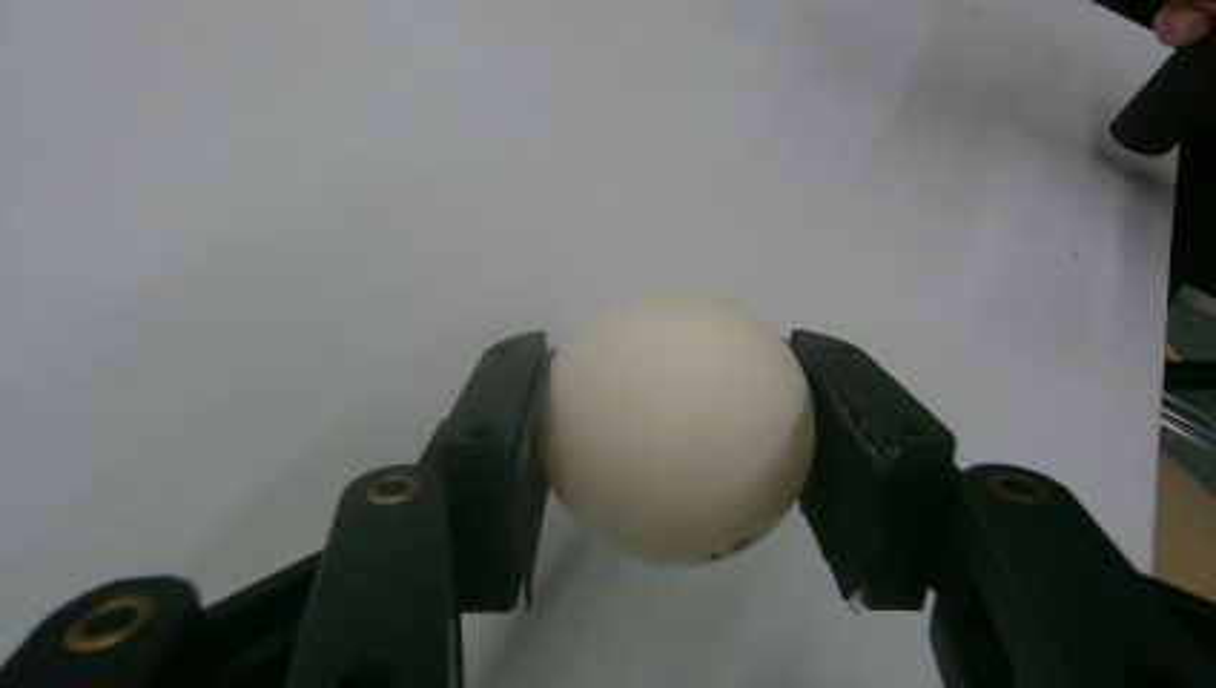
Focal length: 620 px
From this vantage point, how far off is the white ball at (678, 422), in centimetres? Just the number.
6.9
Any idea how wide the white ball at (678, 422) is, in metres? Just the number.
0.033
